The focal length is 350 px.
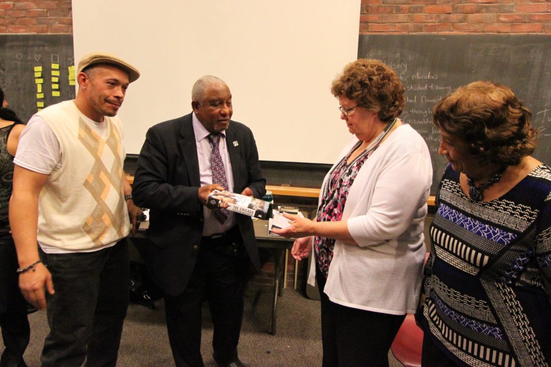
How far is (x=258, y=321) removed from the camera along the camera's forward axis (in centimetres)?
275

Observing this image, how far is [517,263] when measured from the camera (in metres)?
0.93

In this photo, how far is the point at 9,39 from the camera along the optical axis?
3144 mm

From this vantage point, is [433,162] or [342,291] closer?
[342,291]

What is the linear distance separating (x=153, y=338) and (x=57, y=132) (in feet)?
5.61

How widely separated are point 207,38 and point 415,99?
179 centimetres

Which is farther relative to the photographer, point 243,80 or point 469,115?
point 243,80

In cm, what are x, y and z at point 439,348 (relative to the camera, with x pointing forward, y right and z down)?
(114, 53, 54)

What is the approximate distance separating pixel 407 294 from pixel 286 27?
2.27 meters

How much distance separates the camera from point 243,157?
5.97 feet

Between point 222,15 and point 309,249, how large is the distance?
2.12 metres

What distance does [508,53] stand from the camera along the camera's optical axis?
2646 mm

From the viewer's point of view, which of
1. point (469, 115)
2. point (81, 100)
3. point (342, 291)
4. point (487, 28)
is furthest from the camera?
point (487, 28)

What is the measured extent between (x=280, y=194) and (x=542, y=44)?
229 cm

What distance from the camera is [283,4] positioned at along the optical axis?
107 inches

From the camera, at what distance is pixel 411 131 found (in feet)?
3.92

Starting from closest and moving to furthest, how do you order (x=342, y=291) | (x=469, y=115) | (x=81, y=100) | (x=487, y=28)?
(x=469, y=115), (x=342, y=291), (x=81, y=100), (x=487, y=28)

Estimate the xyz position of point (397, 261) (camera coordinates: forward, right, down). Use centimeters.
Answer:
(121, 42, 27)

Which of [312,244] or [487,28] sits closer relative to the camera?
[312,244]

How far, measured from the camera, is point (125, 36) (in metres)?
2.93

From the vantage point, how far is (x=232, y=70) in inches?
113

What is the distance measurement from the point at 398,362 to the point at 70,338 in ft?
6.44

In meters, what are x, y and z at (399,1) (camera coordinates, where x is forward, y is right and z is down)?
(2.72, 0.97, -1.43)
